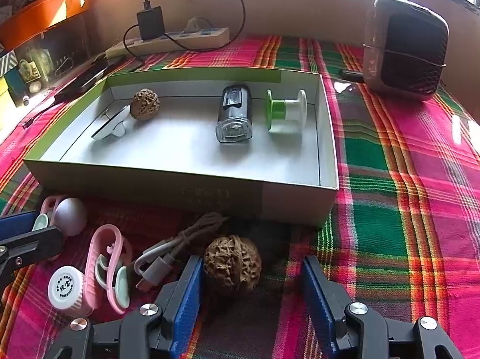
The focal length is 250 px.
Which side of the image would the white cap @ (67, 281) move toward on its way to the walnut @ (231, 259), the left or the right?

right

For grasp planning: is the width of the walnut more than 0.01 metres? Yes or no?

yes

